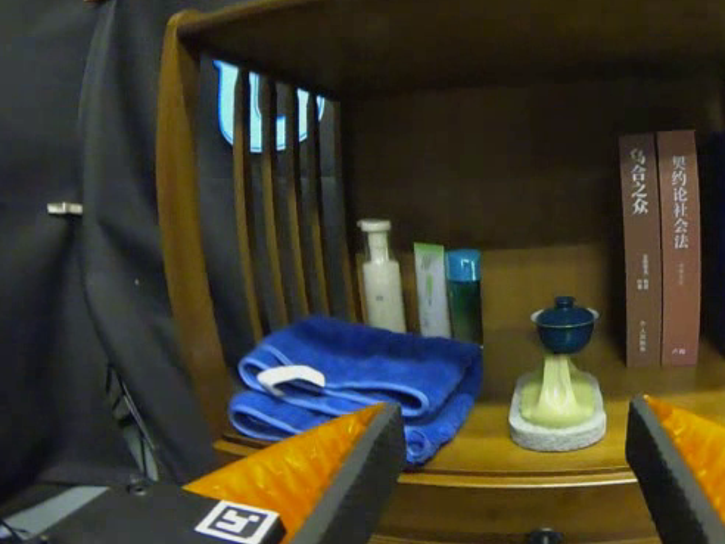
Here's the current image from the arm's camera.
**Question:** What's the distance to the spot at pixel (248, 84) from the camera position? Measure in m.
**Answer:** 0.426m

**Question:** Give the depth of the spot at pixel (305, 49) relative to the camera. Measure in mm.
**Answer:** 390mm

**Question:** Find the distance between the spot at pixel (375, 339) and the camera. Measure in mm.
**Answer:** 440mm

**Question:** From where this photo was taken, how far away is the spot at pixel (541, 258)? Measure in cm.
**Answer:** 58.5cm

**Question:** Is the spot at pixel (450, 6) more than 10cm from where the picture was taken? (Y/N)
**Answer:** Y

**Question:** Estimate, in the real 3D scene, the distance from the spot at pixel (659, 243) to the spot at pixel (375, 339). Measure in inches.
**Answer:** 11.2in

